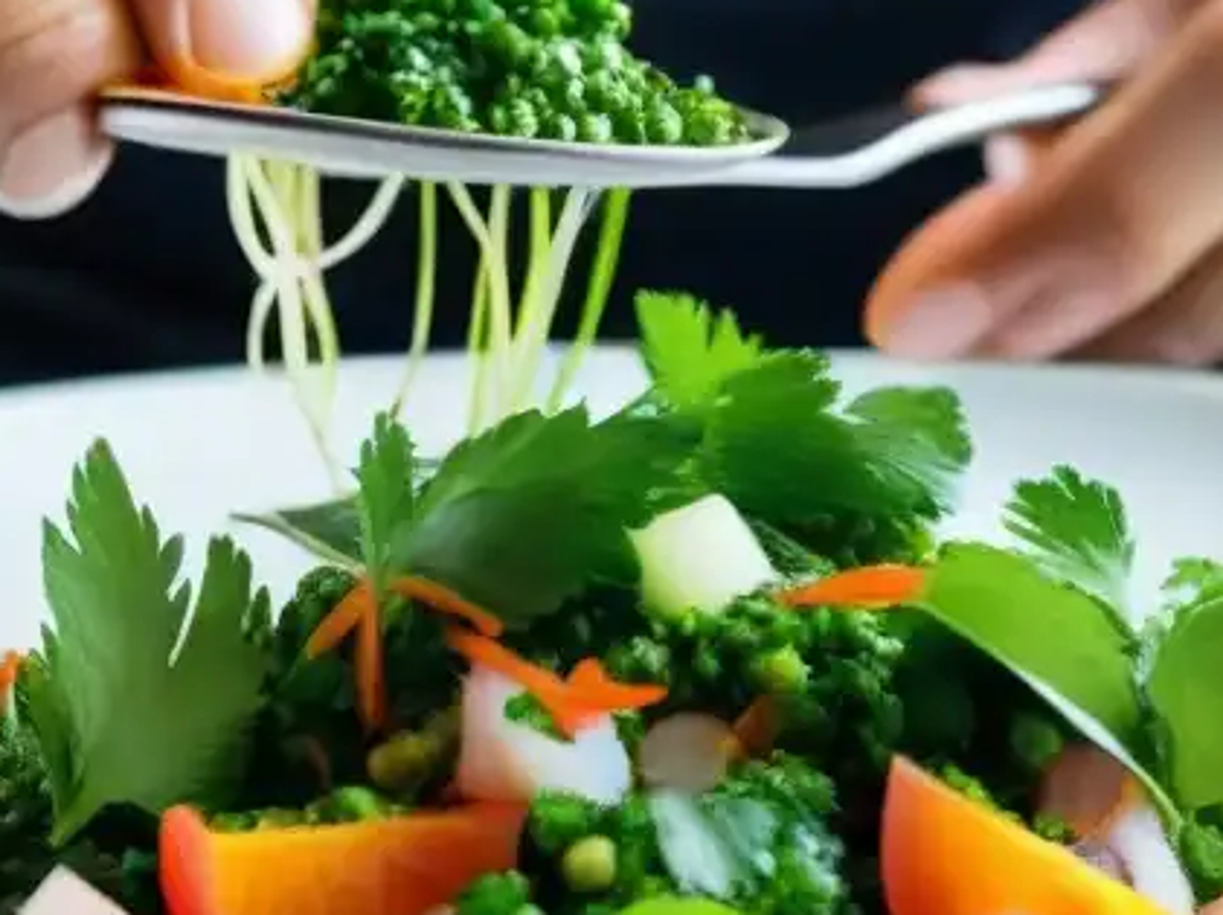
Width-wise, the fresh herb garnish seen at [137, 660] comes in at 0.024 m.
